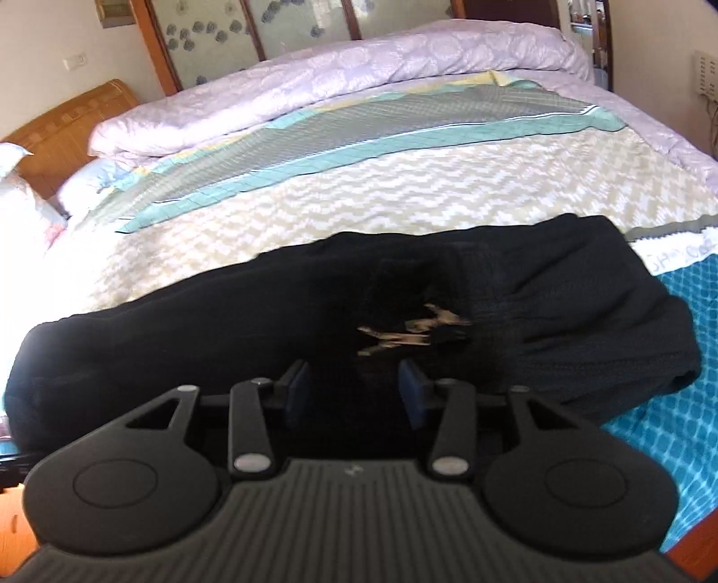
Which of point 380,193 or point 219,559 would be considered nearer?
point 219,559

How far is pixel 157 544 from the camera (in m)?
0.03

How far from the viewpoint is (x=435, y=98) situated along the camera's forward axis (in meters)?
0.62

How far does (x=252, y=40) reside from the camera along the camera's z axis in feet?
5.61

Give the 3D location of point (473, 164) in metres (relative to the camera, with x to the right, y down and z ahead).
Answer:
(0.153, -0.154, 0.378)

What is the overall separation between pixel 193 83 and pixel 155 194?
76.56 inches

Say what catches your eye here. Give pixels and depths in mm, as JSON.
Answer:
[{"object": "rolled lilac duvet", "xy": [337, 85], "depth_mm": 869}]

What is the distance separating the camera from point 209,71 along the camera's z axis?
183.6 centimetres

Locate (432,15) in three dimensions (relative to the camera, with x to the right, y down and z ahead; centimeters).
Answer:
(52.8, -175.6, 157.0)

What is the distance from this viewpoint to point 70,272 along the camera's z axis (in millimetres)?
477

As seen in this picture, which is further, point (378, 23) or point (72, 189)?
point (378, 23)

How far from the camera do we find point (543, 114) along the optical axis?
1.545 ft

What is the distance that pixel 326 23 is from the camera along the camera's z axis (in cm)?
165.2

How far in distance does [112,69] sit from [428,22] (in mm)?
2023

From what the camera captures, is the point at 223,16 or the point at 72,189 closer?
the point at 72,189

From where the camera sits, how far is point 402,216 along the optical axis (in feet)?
1.06

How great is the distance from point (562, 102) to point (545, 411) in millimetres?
699

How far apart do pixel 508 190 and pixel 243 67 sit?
7.402 ft
